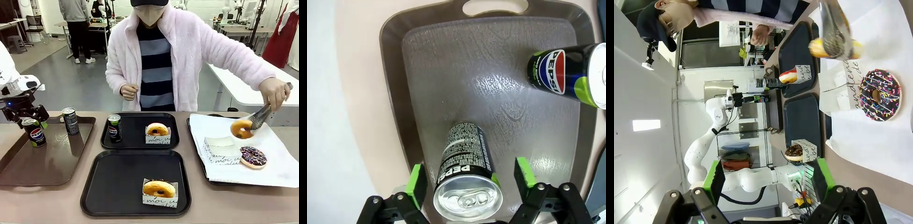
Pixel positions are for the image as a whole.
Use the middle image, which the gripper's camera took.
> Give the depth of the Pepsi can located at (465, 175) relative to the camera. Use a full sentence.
The Pepsi can located at (465, 175) is at a depth of 11.1 cm.
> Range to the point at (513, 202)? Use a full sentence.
The camera sees the point at (513, 202) at a depth of 27.1 cm.
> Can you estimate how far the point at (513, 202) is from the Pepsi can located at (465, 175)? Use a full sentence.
The straight-line distance between the Pepsi can located at (465, 175) and the point at (513, 202) is 21.6 cm.
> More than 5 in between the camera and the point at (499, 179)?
Yes.
